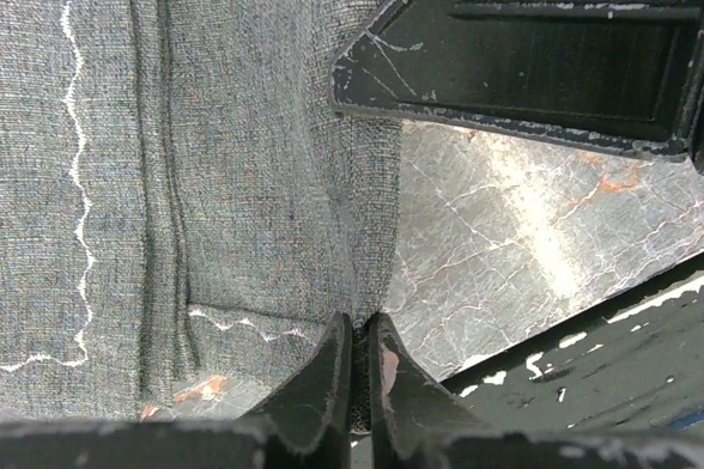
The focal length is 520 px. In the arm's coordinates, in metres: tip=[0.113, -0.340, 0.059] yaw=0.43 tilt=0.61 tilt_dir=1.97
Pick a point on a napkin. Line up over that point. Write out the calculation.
Napkin: pixel (7, 153)
Spot straight below the gripper: (360, 288)
Offset right in the image ≈ -0.121 m
Offset up in the image ≈ 0.047 m
Image right, in the arm's axes = (cos(yaw), sin(yaw)) = (cos(0.43), sin(0.43)) = (0.909, 0.417)
Image up, in the arm's axes = (-sin(yaw), cos(yaw)) = (-0.417, 0.909)
Move = offset right × image right + offset up × image up = -0.121 × (0.909, 0.417) + 0.047 × (-0.417, 0.909) = (-0.130, -0.008) m
Target = tip + move = (0.113, -0.340) + (-0.130, -0.008) = (-0.017, -0.348) m
Length of the move = √((-0.130)² + (-0.008)²) = 0.130 m
Lined up before the move (within 0.02 m)? 0.130 ≥ 0.02, so no
